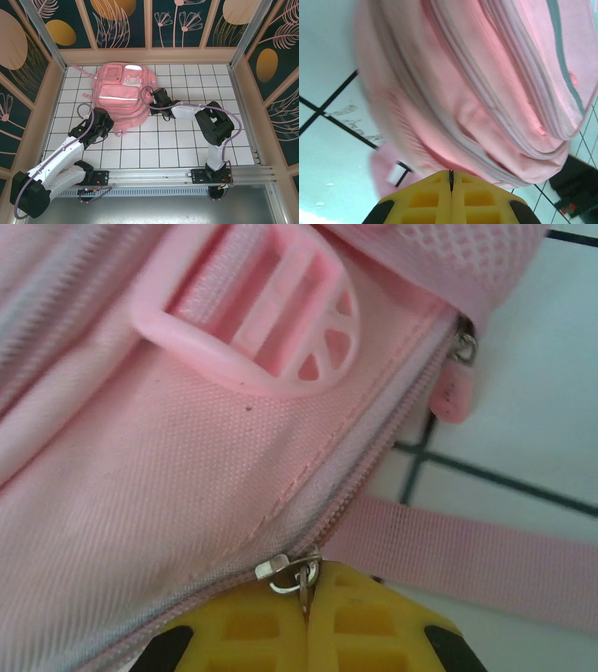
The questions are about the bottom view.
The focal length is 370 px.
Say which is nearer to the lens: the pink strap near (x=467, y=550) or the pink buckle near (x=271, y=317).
pink buckle
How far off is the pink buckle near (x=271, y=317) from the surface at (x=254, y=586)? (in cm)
5.4
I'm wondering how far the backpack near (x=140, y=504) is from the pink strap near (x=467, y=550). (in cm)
10.1
